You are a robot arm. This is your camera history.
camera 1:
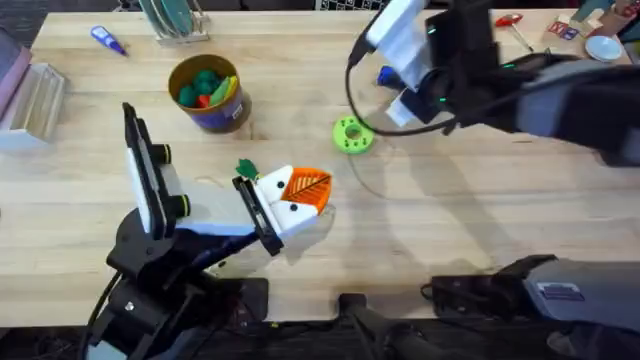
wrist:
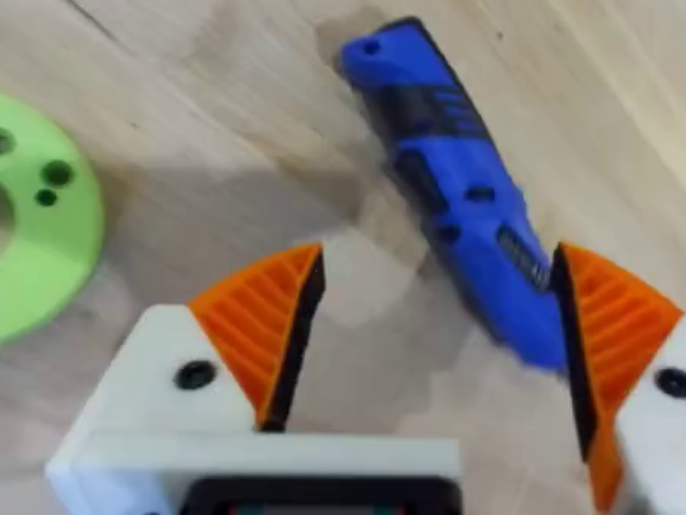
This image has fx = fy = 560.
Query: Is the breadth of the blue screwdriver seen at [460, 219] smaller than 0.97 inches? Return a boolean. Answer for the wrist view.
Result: False
